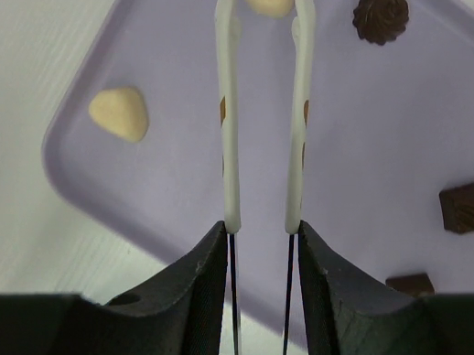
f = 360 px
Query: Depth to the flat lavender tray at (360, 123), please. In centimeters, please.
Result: 21
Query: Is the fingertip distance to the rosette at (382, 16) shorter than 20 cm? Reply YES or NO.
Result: YES.
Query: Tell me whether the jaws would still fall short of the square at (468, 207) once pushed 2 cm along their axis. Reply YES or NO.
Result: YES.
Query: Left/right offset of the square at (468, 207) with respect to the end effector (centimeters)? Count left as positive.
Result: -12
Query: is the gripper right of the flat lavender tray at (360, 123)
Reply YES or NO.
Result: NO.
